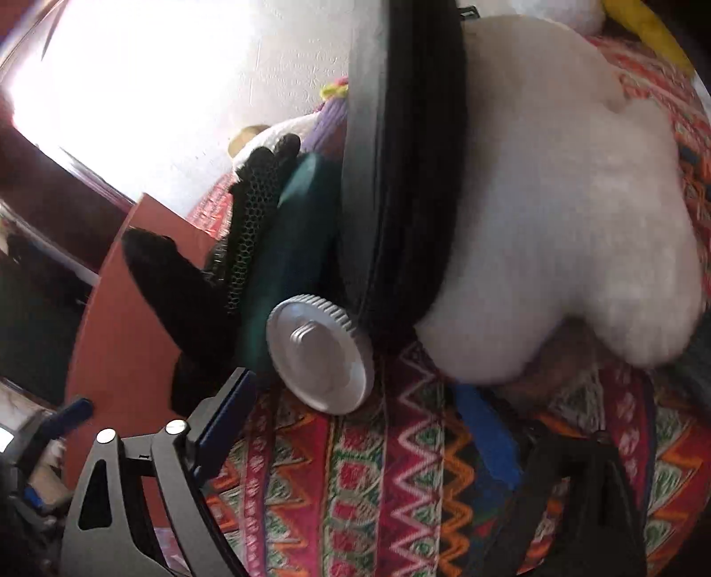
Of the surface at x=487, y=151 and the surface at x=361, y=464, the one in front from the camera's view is the surface at x=487, y=151.
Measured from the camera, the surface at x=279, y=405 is 16.0 cm away.
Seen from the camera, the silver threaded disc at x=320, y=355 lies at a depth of 11.9 cm.
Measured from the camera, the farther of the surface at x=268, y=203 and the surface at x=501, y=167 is the surface at x=268, y=203.
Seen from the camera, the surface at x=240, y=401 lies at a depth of 9.6 cm.
